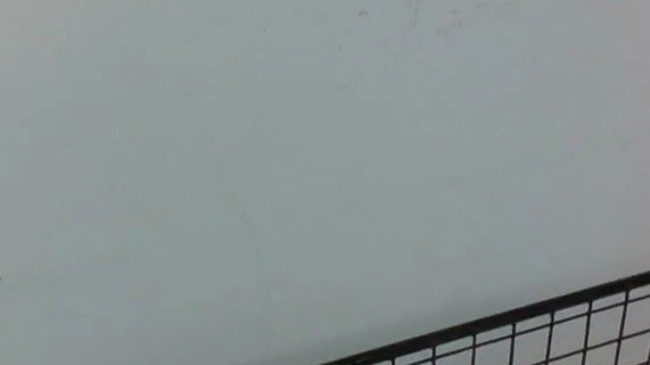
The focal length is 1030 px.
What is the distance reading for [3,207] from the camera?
0.35 meters

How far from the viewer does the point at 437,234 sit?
456mm

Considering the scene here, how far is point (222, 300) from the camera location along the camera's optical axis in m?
0.42

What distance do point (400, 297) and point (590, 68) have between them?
12.4 cm

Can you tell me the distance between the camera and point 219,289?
41.3cm

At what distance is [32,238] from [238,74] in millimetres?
94

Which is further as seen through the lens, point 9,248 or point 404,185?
point 404,185

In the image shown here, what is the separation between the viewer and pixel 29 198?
35.2 cm

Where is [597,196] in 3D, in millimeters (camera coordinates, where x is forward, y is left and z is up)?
(492, -124, -7)

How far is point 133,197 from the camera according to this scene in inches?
14.62

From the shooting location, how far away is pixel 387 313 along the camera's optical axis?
1.531 feet

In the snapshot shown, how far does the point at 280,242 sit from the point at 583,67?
0.14 m

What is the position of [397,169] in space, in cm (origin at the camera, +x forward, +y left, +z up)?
(42.6, -2.9, 0.5)

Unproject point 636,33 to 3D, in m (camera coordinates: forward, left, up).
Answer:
(0.450, -0.127, 0.060)

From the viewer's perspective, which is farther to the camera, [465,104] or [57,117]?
[465,104]

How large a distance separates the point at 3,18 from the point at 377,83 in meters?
0.14

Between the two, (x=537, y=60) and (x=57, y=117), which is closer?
(x=57, y=117)

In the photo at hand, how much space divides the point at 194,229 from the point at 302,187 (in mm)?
46

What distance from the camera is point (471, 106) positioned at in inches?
16.83

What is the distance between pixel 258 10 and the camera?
1.177 feet
